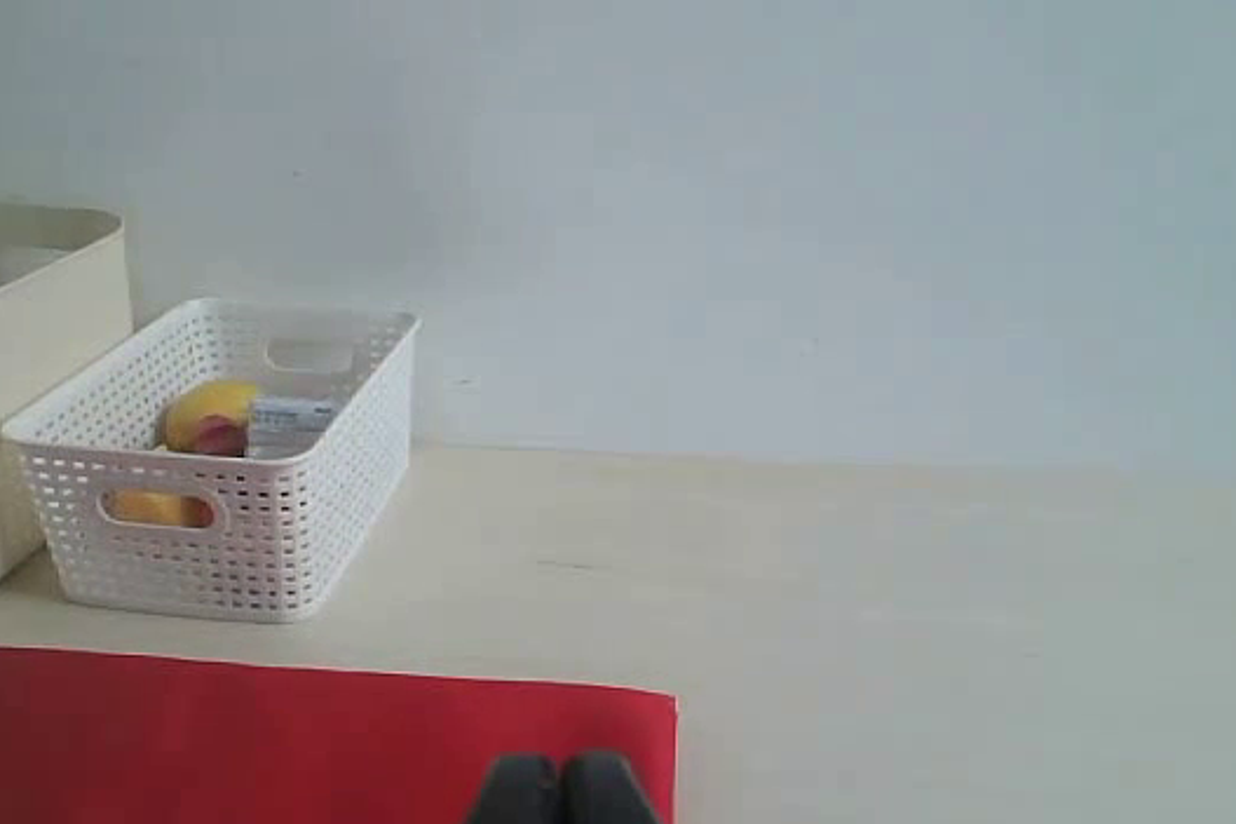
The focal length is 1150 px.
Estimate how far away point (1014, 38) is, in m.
0.572
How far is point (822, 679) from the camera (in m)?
0.513
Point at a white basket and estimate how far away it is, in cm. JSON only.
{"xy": [291, 517], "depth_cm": 51.7}
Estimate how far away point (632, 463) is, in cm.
70.4
